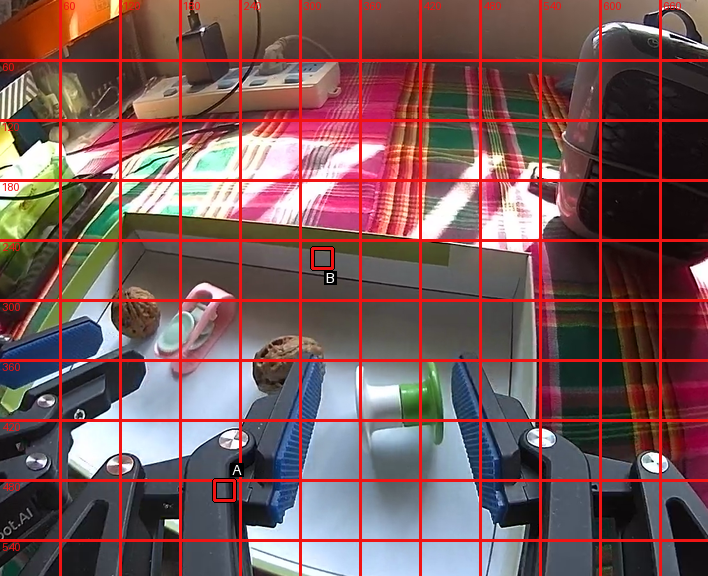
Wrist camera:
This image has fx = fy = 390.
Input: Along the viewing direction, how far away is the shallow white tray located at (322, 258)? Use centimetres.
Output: roughly 20.2cm
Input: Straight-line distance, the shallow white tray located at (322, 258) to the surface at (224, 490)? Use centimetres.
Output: roughly 14.7cm
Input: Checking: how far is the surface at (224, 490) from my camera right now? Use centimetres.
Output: roughly 6.6cm
